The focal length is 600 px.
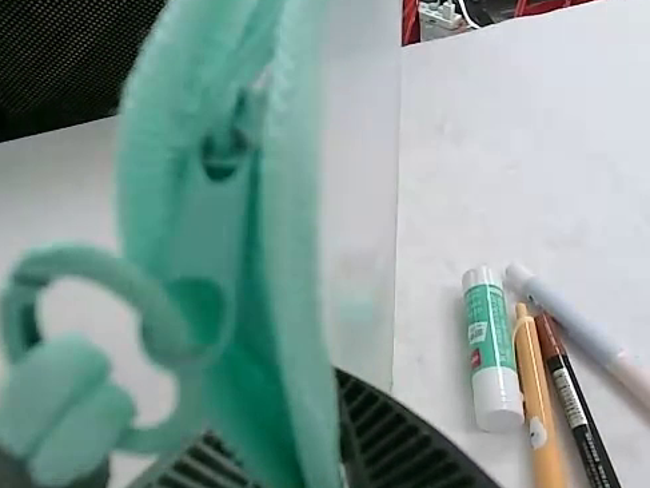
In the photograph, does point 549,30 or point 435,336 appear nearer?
point 435,336

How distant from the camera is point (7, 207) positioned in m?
0.380

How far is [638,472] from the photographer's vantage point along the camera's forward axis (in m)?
0.238

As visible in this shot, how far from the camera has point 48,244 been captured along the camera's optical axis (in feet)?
1.162

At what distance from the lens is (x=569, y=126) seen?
1.294 ft

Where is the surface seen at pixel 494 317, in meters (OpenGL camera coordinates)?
(0.078, -0.034, -0.272)

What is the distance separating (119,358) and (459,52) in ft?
1.097

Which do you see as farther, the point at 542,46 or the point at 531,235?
the point at 542,46

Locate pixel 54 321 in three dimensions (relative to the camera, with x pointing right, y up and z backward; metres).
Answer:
(-0.139, -0.040, -0.317)

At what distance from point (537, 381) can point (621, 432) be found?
4.0 cm

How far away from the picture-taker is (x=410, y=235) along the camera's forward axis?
13.32 inches

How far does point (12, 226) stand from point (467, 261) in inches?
10.50

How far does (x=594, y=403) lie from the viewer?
0.856 ft

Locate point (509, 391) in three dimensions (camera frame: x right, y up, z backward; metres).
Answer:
(0.078, -0.062, -0.250)

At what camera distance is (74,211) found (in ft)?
1.225

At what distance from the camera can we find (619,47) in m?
0.453

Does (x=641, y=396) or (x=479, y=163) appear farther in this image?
(x=479, y=163)

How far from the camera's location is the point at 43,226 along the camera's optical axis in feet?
1.199

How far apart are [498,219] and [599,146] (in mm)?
96

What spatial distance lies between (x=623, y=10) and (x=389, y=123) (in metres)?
0.243

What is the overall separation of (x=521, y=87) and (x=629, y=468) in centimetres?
27.8
